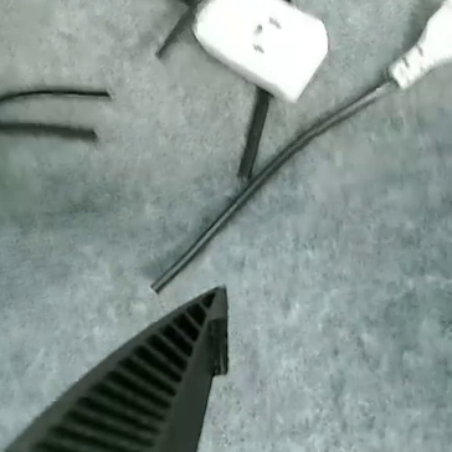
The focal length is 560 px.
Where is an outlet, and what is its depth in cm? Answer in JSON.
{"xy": [252, 30], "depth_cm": 21.9}
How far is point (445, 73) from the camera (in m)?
0.23
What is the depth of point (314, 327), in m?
0.23
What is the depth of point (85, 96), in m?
0.25
